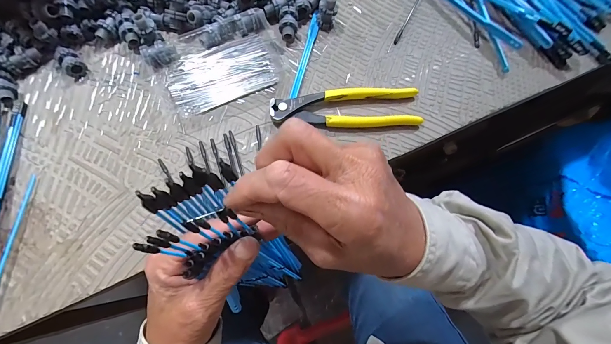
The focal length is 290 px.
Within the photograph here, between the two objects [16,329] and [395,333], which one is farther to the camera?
[395,333]

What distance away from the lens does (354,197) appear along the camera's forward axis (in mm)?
132

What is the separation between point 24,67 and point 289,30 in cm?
32.2

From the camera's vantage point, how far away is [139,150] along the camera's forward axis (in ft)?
1.049

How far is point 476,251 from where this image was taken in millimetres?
202

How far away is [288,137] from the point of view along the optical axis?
13.9cm

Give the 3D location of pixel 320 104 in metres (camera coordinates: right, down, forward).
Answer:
(0.018, -0.078, 0.332)

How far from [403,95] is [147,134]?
0.961 feet

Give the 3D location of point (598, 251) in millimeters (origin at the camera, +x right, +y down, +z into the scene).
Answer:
(398, 108, 389)

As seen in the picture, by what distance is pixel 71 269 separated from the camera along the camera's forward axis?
28.1cm

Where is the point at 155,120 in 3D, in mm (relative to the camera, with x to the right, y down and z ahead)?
(-174, -59, 331)

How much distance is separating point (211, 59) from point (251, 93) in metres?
0.070

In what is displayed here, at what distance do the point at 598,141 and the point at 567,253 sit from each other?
0.373 metres

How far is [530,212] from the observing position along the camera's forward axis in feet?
1.819

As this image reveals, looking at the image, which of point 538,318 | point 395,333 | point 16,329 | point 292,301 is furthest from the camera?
point 292,301

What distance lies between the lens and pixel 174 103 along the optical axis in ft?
1.100

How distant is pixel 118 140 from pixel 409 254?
0.324 metres

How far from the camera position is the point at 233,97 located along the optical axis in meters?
0.338

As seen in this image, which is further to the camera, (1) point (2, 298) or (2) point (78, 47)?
(2) point (78, 47)

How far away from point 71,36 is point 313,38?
0.988 ft

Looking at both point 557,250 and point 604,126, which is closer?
point 557,250

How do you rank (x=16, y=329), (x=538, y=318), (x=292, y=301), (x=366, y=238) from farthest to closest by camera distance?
(x=292, y=301)
(x=16, y=329)
(x=538, y=318)
(x=366, y=238)

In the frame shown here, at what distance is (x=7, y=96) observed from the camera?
0.326 metres
